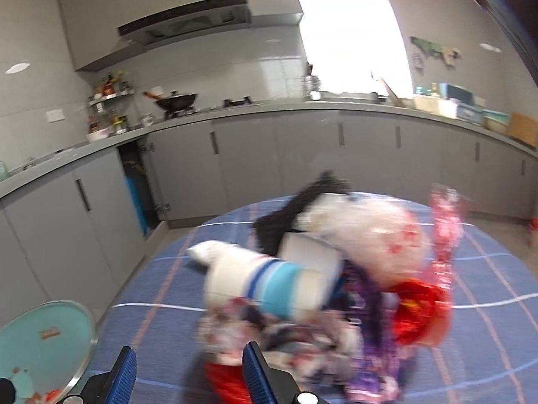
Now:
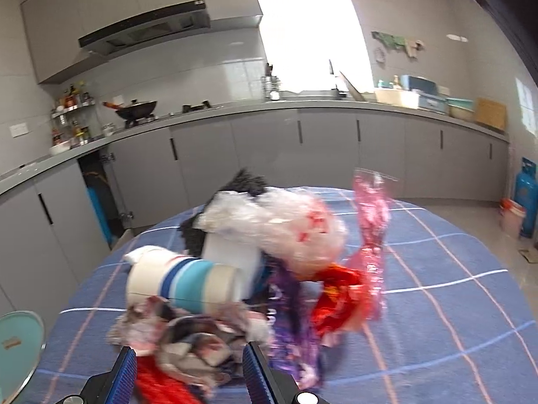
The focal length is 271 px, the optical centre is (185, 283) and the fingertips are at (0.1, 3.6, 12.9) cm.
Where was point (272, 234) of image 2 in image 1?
[368, 243]
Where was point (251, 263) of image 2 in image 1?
[332, 269]
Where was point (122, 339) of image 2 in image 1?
[217, 346]
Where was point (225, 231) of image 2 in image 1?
[326, 235]
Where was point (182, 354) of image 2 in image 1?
[279, 364]
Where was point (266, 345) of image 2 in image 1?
[355, 356]
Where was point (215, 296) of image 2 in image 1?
[306, 302]
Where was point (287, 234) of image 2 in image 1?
[380, 244]
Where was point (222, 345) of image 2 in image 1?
[316, 355]
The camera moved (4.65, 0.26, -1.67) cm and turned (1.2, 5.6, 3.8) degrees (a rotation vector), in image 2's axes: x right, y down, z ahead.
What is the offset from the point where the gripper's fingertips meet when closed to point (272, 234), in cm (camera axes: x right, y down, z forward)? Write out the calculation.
Match in image 1: (368, 243)
Lens distortion: too large to triangulate
Depth by eye: about 17.2 cm
Right of the camera: about 5.8 cm
Down from the camera: about -3.2 cm
From the fingertips = (right, down, depth) - fingertips = (5.8, -3.2, 17.2) - (0.1, 3.6, 12.9) = (5.7, -6.8, 4.3) cm
Is that point where the fingertips would close? no
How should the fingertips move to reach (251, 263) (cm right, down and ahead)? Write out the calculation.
Match in image 1: (332, 269)
Lens distortion: too large to triangulate
Depth by eye: about 25.0 cm
Right of the camera = (x - centre x) * depth / focal length = (251 - 185) * 25.0 / 271 = 6.1 cm
Down from the camera = (y - centre y) * depth / focal length = (263 - 283) * 25.0 / 271 = -1.8 cm
From the fingertips = (right, down, depth) - fingertips = (6.1, -1.8, 25.0) - (0.1, 3.6, 12.9) = (6.0, -5.4, 12.1) cm
Is that point where the fingertips would close? no
